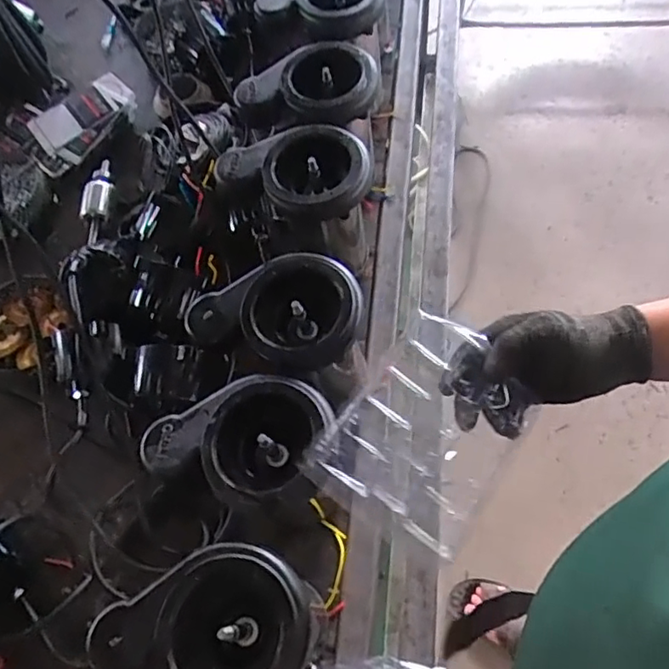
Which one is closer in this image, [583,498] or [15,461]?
[15,461]

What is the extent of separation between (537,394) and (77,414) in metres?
0.507

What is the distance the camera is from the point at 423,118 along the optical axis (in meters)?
1.863

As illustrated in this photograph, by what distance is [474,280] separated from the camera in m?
1.819

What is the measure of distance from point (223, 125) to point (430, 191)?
32.5 cm

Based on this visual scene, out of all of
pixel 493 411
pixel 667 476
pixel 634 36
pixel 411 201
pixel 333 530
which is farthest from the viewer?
pixel 634 36

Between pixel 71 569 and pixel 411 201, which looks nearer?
pixel 71 569

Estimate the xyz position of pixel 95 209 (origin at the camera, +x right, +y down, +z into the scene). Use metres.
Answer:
(-0.335, -0.177, 0.840)

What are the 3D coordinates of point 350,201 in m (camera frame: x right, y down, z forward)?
(0.018, -0.144, 0.632)

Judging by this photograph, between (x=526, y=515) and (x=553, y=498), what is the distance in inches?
3.15

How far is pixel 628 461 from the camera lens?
1.421 metres

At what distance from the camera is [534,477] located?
1.463 metres

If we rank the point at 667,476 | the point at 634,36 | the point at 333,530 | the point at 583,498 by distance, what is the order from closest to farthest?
1. the point at 667,476
2. the point at 333,530
3. the point at 583,498
4. the point at 634,36

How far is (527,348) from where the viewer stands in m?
0.462

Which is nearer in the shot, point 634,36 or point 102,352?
point 102,352

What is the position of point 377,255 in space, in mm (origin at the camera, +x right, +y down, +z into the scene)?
(61, -111, 816)

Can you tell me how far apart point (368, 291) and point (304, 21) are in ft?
1.215

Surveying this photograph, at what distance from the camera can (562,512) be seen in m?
1.447

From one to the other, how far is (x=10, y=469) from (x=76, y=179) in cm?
45.1

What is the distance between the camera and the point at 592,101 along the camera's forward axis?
2013 mm

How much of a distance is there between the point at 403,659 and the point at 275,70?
26.45 inches

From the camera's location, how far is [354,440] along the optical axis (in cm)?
46.4

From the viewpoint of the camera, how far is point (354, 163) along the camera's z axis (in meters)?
0.634
